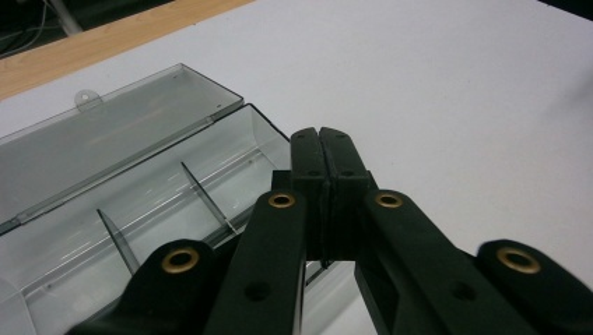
<question>Pick the nearer of the point at [537, 150] and the point at [465, 18].</question>
<answer>The point at [537, 150] is closer.</answer>
<question>Can you estimate how far the point at [490, 173] is from the point at [508, 237]?</question>
<answer>Close to 2.3 inches.</answer>
<question>For this image, determine the depth of the point at [490, 173].</question>
<answer>The depth is 10.0 inches.</answer>
<question>What's the distance to the point at [196, 170] from the camera position?</question>
<answer>About 9.3 inches from the camera.</answer>
<question>Would you say the point at [165, 48] lies more than 8 inches from where the camera is? True or false?</question>
<answer>true</answer>
